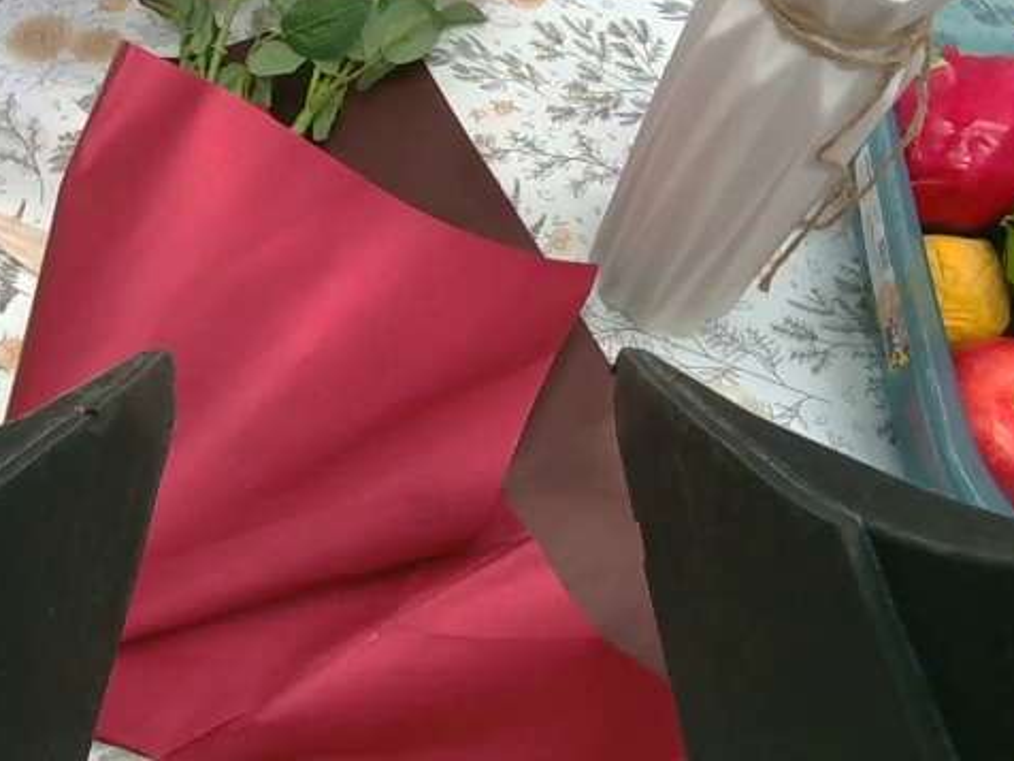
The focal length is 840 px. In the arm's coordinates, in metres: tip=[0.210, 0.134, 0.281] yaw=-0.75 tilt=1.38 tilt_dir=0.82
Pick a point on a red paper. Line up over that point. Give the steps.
Red paper: at (344, 600)
Going straight down, the gripper lands at: (400, 577)
Gap right in the image ≈ -0.024 m
Gap up in the image ≈ -0.009 m
Image right, in the arm's axes = (cos(yaw), sin(yaw)) = (cos(-0.75), sin(-0.75)) = (0.732, -0.682)
Image up, in the arm's axes = (-sin(yaw), cos(yaw)) = (0.682, 0.732)
Move = gap right × image right + gap up × image up = -0.024 × (0.732, -0.682) + (-0.009) × (0.682, 0.732) = (-0.024, 0.010) m
Goal = tip + move = (0.210, 0.134) + (-0.024, 0.010) = (0.186, 0.144) m
Length of the move = √((-0.024)² + 0.010²) = 0.026 m
Already lined up (within 0.02 m)? 0.026 ≥ 0.02, so no
